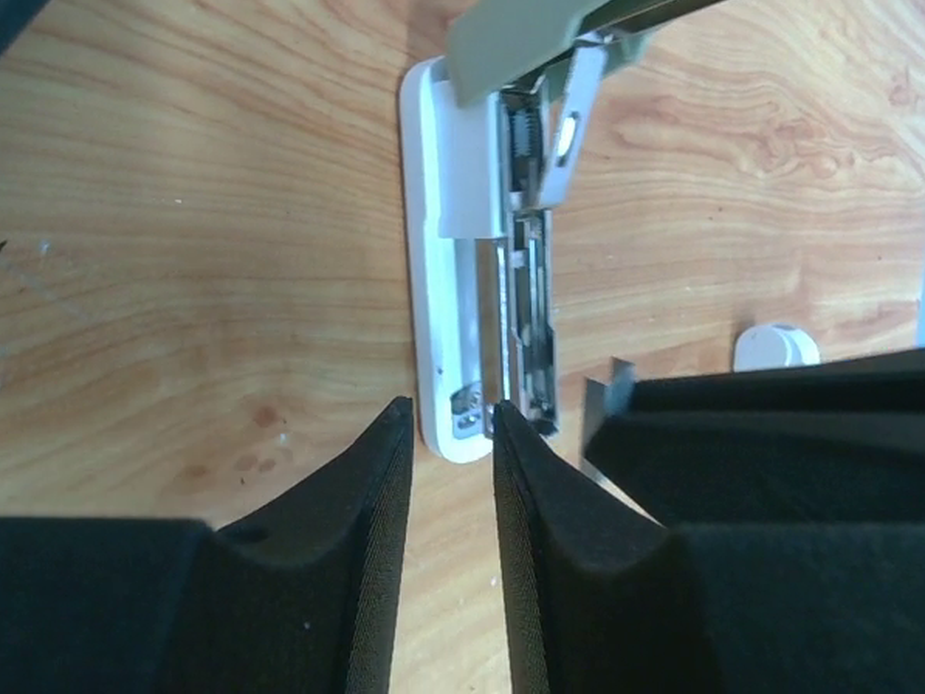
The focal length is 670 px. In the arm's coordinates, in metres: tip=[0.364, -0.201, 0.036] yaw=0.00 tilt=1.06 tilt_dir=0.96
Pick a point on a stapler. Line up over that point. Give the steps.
Stapler: at (498, 98)
Spot straight below the gripper: (369, 394)
Gap right in the picture ~ 0.010 m
Gap up in the picture ~ 0.070 m
Picture right, in the arm's axes = (cos(yaw), sin(yaw)) = (cos(0.00), sin(0.00)) = (1.000, 0.000)
Picture up, in the arm's axes = (-sin(yaw), cos(yaw)) = (0.000, 1.000)
Move = gap right * picture right + gap up * picture up = 0.010 * (1.000, 0.000) + 0.070 * (0.000, 1.000) = (0.010, 0.070) m
Goal = tip + move = (0.364, -0.201) + (0.010, 0.070) = (0.374, -0.131) m
Distance to move = sqrt(0.010**2 + 0.070**2) = 0.071 m
Lined up before the move (within 0.02 m)? 0.071 >= 0.02, so no
